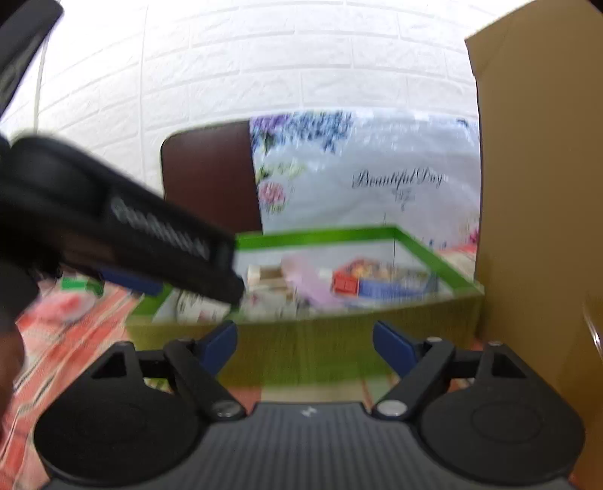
Of the two, pixel (285,107) and pixel (403,257), which is closest to the camera? Between pixel (285,107) and pixel (403,257), the one more in the foreground is pixel (403,257).
What is the depth value of pixel (239,72)? The z-distance from the camera to pixel (239,72) is 39.8 centimeters.
What's the depth of pixel (183,372) in this frame? Along the camera's viewing axis, pixel (183,372) is 6.9 centimeters out.
I'd like the distance from the camera to pixel (458,272). The range from the camera to pixel (458,272) is 21.7 centimeters.
